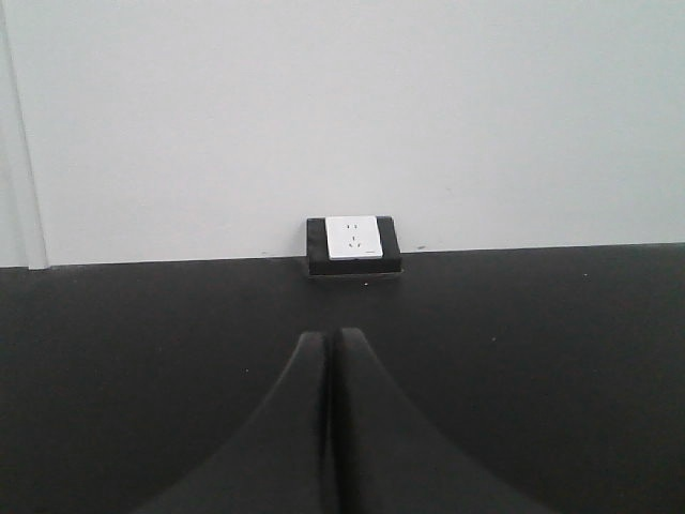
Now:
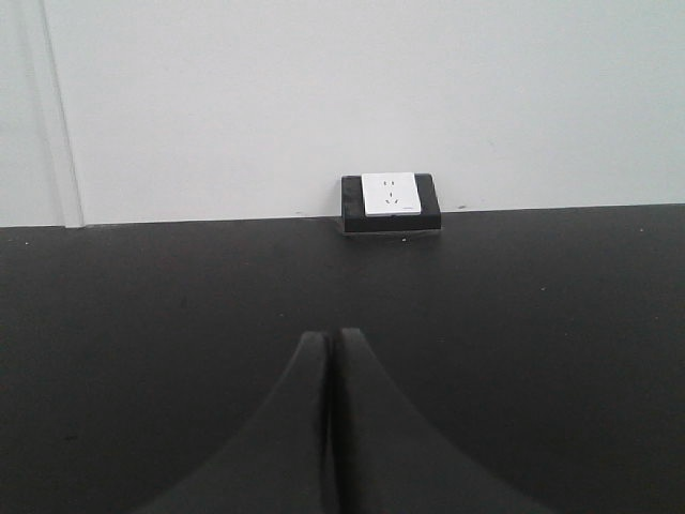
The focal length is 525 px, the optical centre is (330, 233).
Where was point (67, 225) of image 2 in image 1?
[31, 266]
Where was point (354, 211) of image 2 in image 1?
[319, 254]
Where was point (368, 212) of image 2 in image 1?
[332, 256]
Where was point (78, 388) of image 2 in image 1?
[46, 454]
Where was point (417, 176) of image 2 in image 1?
[379, 219]
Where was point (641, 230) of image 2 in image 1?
[585, 274]
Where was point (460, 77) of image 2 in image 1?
[419, 127]
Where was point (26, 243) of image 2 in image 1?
out of view
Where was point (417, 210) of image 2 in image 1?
[379, 254]
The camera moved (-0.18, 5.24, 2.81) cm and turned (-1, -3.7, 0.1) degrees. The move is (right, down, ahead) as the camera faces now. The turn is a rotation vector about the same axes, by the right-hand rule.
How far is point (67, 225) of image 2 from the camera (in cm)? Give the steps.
Same point in image 1: (31, 266)
Lens distortion: small
With the camera's turn undone = (31, 266) rotated by (1, 3.7, -0.1) degrees = (75, 256)
Shift in y = 256 - 225 = 31 px
Pixels from centre = 256 - 233 = 23 px
Depth = (focal length * move down - pixels from centre * move ahead) / shift = (525 * 5.24 - 23 * 2.81) / 31 = (2751 - 64.63) / 31 = 2686.37 / 31 = 86.7 cm
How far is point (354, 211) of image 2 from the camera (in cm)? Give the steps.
Same point in image 1: (319, 254)
Lens distortion: small
With the camera's turn undone = (319, 254) rotated by (1, 3.7, -0.1) degrees = (353, 245)
Shift in y = 245 - 211 = 34 px
Pixels from centre = 245 - 233 = 12 px
Depth = (focal length * move down - pixels from centre * move ahead) / shift = (525 * 5.24 - 12 * 2.81) / 34 = (2751 - 33.72) / 34 = 2717.28 / 34 = 79.9 cm
